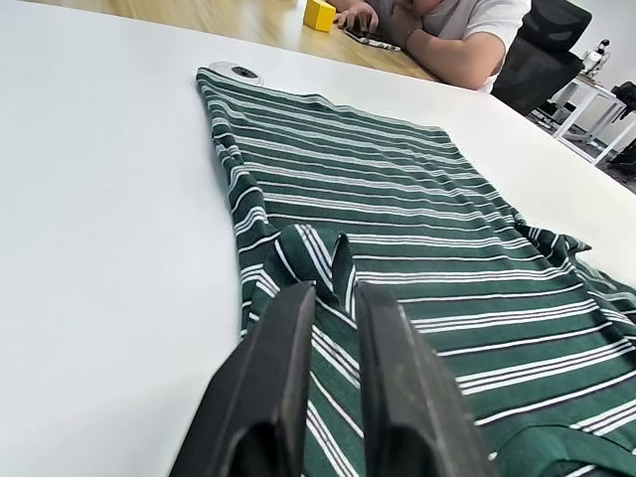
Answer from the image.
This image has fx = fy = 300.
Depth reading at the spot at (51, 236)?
15.0 cm.

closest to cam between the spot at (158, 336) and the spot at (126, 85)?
The spot at (158, 336).

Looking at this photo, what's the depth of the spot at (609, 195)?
50.1 cm.

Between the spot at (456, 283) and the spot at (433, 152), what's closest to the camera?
The spot at (456, 283).

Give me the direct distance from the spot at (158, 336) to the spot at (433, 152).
36.6 cm.

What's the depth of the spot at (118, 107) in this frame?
22.8 cm.

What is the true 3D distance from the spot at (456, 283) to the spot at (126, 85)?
30.8 cm.

